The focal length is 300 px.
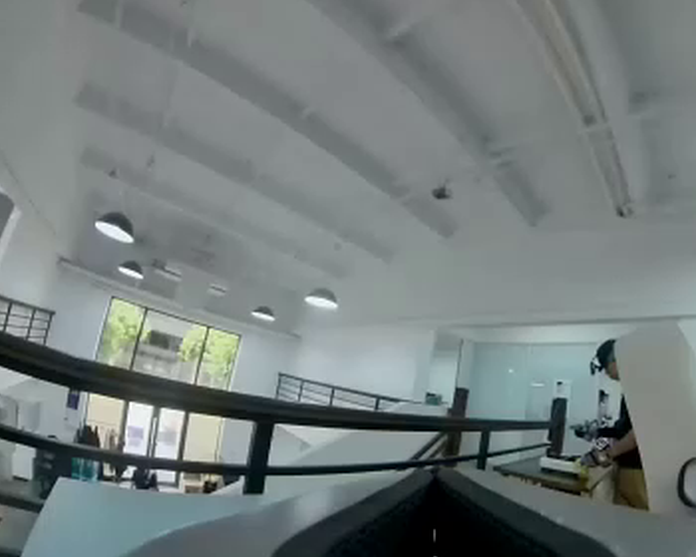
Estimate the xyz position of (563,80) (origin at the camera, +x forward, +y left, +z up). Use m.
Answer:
(1.650, -1.456, 1.541)

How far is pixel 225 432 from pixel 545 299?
6952 mm

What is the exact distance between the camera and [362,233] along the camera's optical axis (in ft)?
16.98

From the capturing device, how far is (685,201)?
1.89 metres

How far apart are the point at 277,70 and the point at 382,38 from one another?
1.20m

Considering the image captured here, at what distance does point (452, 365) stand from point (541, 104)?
444.8 centimetres

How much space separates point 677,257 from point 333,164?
4.23 metres

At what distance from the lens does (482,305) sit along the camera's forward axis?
3704mm

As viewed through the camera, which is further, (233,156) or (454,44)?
(233,156)

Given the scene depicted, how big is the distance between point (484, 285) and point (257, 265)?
15.526 ft

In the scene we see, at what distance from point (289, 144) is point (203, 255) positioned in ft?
12.14

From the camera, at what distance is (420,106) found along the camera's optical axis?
108.33 inches

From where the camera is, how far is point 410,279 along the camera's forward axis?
5.00 m

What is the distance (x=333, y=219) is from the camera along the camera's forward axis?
501.3cm

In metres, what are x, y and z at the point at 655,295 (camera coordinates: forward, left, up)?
(2.010, -3.047, -0.083)

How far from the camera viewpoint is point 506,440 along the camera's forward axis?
381.1cm

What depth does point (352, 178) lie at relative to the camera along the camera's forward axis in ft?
13.23

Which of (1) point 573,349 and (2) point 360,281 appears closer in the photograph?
(1) point 573,349

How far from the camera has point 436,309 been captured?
4.32m

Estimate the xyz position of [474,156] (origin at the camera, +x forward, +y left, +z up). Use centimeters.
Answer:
(278.8, -121.6, 128.5)

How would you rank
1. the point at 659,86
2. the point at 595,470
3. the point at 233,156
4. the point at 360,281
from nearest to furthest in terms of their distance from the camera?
1. the point at 595,470
2. the point at 659,86
3. the point at 233,156
4. the point at 360,281

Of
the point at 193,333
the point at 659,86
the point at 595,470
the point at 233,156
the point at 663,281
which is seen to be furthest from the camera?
the point at 193,333

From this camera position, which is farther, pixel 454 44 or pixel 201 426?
pixel 201 426
